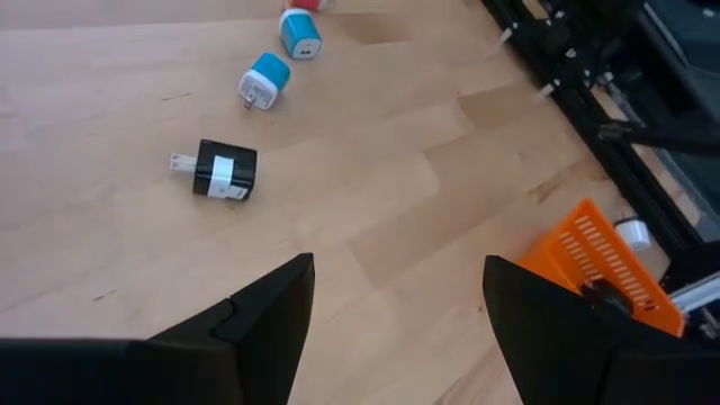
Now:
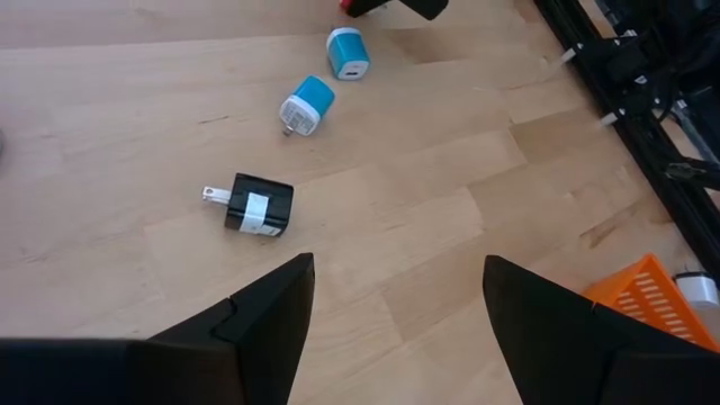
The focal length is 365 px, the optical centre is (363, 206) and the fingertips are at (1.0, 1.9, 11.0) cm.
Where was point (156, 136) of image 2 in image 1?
[119, 112]
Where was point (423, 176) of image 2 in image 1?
[381, 143]
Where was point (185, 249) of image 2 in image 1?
[154, 215]
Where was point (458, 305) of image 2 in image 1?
[423, 255]
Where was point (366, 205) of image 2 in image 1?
[329, 170]
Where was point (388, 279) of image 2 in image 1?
[355, 234]
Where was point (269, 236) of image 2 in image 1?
[237, 200]
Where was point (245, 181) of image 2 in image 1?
[210, 147]
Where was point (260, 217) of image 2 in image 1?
[227, 178]
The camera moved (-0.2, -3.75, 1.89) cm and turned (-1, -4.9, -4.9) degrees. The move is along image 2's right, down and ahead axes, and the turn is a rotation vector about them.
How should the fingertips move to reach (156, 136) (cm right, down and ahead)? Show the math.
In image 1: (119, 112)
Lens distortion: small
Without the rotation = (119, 112) rotated by (1, 4.9, 4.9) degrees = (169, 92)
Parallax in y = 92 - 136 = -44 px
Pixels from centre = 92 - 206 = -114 px
Depth = (focal length × move down - pixels from centre × move ahead) / parallax = (365 × (-3.75) - (-114) × 1.89) / (-44) = (-1368.75 - (-215.46)) / (-44) = -1153.29 / (-44) = 26.2 cm
Right of the camera = (x - centre x) × depth / focal length = (156 - 363) × 26.2 / 365 = -14.9 cm
Down from the camera = (y - centre y) × depth / focal length = (136 - 206) × 26.2 / 365 = -5.0 cm
Offset = (right, down, depth) - fingertips = (-14.9, -5.0, 26.2) - (1.0, 1.9, 11.0) = (-15.9, -6.9, 15.2) cm
Between the fingers? no
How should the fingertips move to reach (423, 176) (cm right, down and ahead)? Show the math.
In image 1: (381, 143)
Lens distortion: small
Without the rotation = (381, 143) rotated by (1, 4.9, 4.9) degrees = (418, 139)
Parallax in y = 139 - 176 = -37 px
Pixels from centre = 139 - 206 = -67 px
Depth = (focal length × move down - pixels from centre × move ahead) / parallax = (365 × (-3.75) - (-67) × 1.89) / (-37) = (-1368.75 - (-126.63)) / (-37) = -1242.12 / (-37) = 33.6 cm
Right of the camera = (x - centre x) × depth / focal length = (423 - 363) × 33.6 / 365 = 5.5 cm
Down from the camera = (y - centre y) × depth / focal length = (176 - 206) × 33.6 / 365 = -2.8 cm
Offset = (right, down, depth) - fingertips = (5.5, -2.8, 33.6) - (1.0, 1.9, 11.0) = (4.5, -4.7, 22.6) cm
Between the fingers? no
